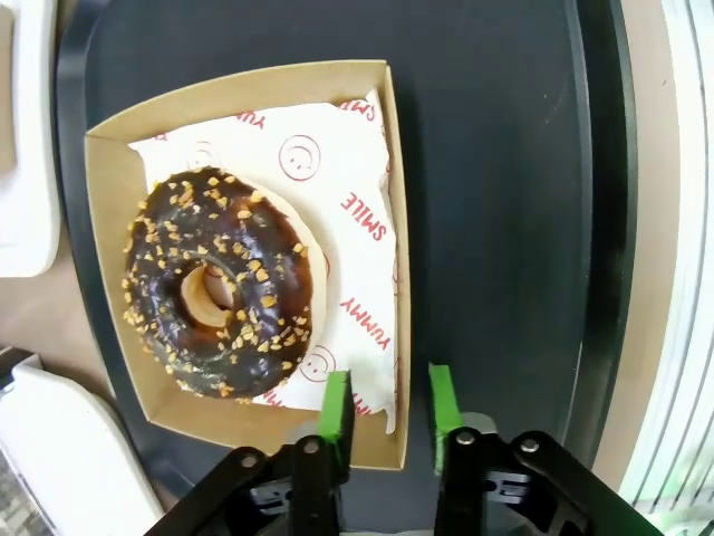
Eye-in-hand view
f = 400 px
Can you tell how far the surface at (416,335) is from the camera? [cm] Close to 16.4 cm.
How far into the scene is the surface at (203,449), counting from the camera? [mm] Roughly 220 mm.
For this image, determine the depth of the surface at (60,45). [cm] 14.5 cm or so.
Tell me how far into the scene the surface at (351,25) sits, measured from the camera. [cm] Roughly 13.0 cm.
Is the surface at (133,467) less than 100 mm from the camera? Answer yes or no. no
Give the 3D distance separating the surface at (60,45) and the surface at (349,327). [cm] That's roughly 22.0 cm.
